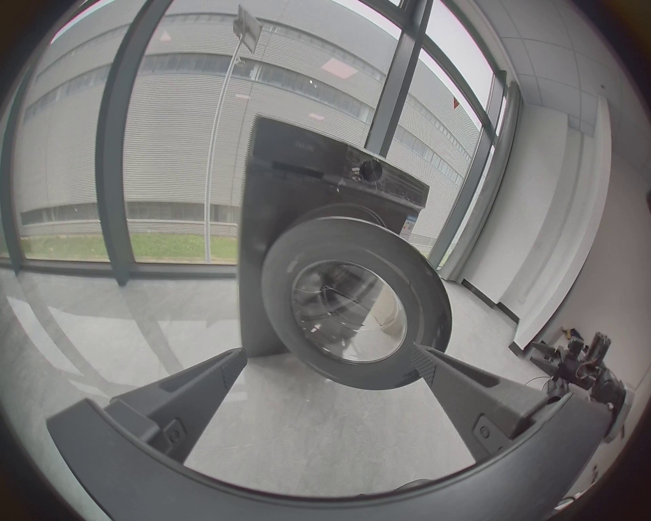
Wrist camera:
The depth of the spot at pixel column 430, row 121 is 102 centimeters.
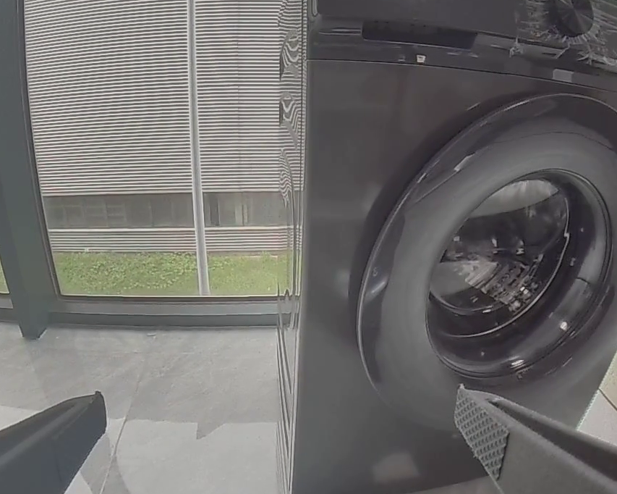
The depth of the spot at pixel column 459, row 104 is 35 centimeters.
